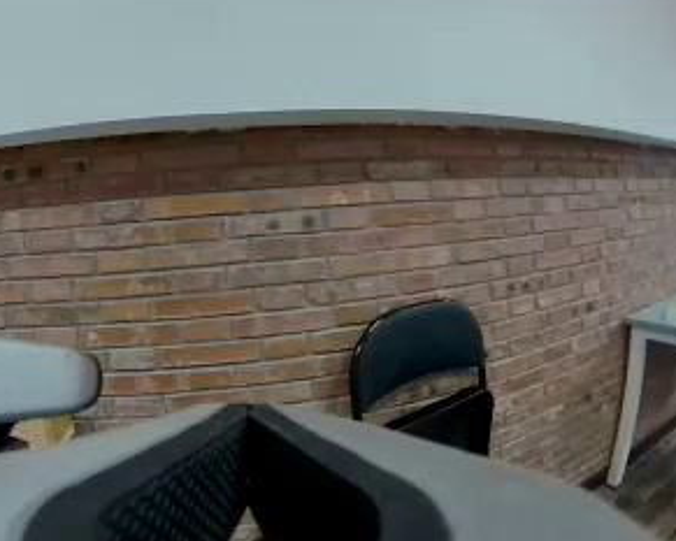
Tell me how far into the scene the chair at (421,368) sits, measured from the camera. 87.5 cm.
Less than 130 cm from the camera: is that where the point at (161,66) is? True or false? True.
Guess how far the point at (535,119) is from the lens. 88.1 cm.
What's the spatial distance between the point at (516,460) and the point at (142,63)? 155.8 cm.
Estimate the camera's range to the point at (344,52). 68.2 cm.
What's the length of the vector from the point at (535,119) to the chair at (421,368)? 71.5 cm.
What's the difference between how far the point at (447,142) is and how far the point at (142,63) is from the camera? 40.5 cm.
